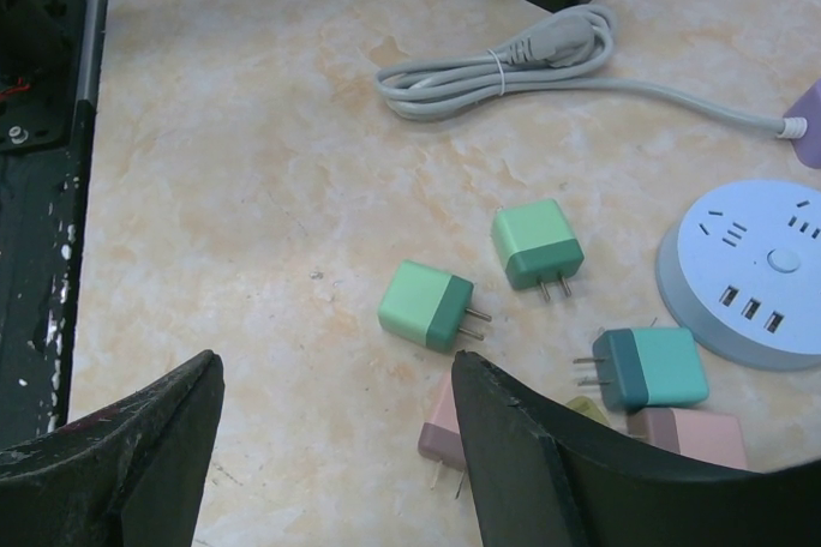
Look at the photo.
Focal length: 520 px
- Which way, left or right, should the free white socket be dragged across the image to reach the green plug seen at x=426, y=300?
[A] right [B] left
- [B] left
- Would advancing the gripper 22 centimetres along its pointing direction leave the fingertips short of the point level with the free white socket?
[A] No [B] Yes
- [A] No
